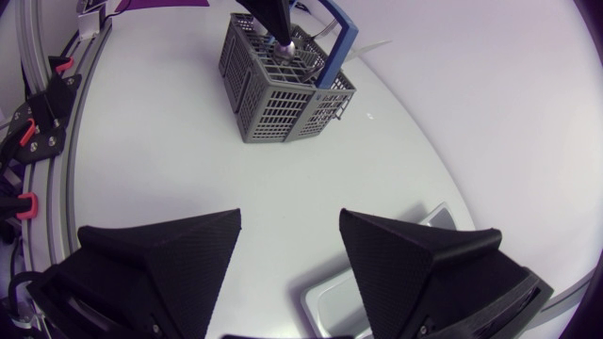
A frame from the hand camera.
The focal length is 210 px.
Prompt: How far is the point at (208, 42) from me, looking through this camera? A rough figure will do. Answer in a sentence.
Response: The point at (208, 42) lies at roughly 43 cm from the camera.

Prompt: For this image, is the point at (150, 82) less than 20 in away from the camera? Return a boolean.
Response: True

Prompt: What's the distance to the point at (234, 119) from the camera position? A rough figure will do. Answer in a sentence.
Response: The point at (234, 119) appears at a camera distance of 33 cm.

